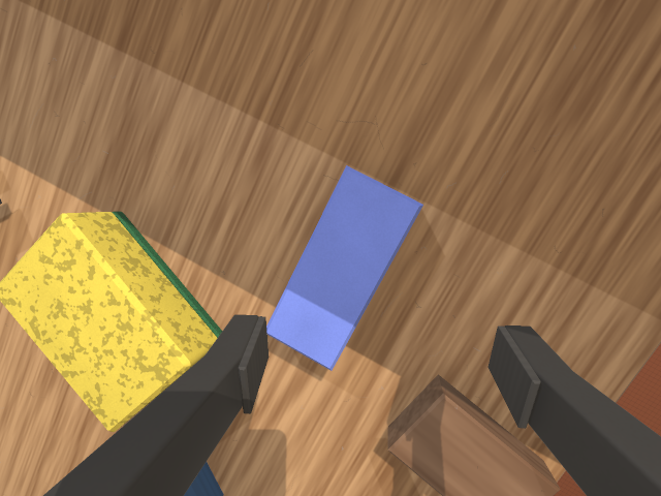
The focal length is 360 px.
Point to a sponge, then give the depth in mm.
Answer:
(107, 312), 152 mm

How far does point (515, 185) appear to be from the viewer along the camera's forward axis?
5.95 inches

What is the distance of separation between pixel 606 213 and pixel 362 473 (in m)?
0.164

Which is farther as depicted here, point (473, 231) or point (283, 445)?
point (283, 445)

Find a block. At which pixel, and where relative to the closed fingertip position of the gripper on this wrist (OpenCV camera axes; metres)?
(342, 267), offset (-0.009, -0.019, 0.042)

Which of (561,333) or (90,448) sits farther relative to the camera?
(90,448)

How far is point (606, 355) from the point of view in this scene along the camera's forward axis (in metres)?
0.154

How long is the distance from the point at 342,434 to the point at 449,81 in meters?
0.172

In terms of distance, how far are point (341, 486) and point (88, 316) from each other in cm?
14.6

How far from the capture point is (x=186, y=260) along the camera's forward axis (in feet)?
0.596

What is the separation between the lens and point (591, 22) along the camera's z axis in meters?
0.139

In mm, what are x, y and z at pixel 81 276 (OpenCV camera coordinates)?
(-106, 12, 152)

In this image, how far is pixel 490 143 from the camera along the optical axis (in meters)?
0.151

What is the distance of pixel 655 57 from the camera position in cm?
13.7

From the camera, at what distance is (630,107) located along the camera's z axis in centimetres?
14.1

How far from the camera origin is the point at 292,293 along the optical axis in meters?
0.151

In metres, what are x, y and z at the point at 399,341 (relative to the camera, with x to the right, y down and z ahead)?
(0.032, 0.044, 0.168)

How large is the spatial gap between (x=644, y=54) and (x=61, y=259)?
9.82 inches

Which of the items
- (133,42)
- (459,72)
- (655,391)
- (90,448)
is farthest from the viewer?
(655,391)
